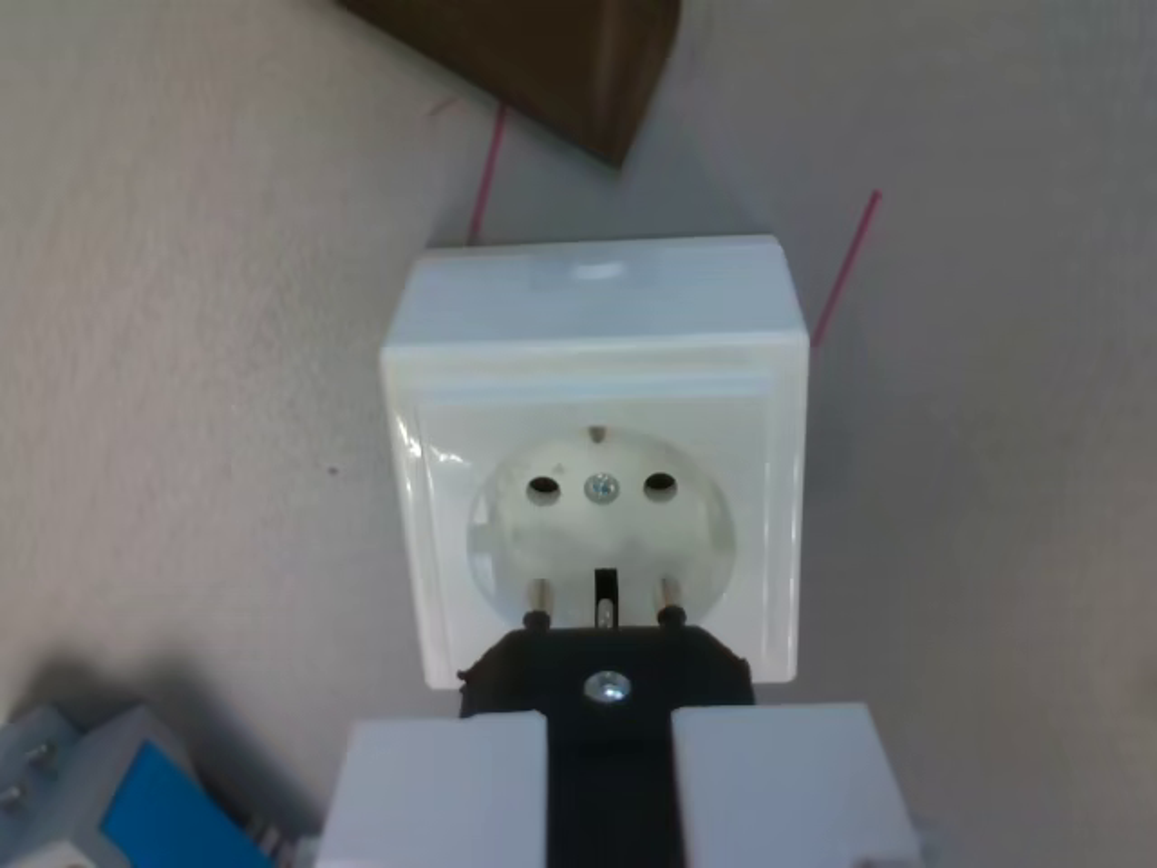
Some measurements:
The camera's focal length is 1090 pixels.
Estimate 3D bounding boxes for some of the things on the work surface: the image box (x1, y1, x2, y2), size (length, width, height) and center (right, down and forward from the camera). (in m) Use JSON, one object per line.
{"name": "white power socket", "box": [381, 237, 808, 687], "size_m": [0.058, 0.058, 0.050], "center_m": [0.004, 0.002, 0.182]}

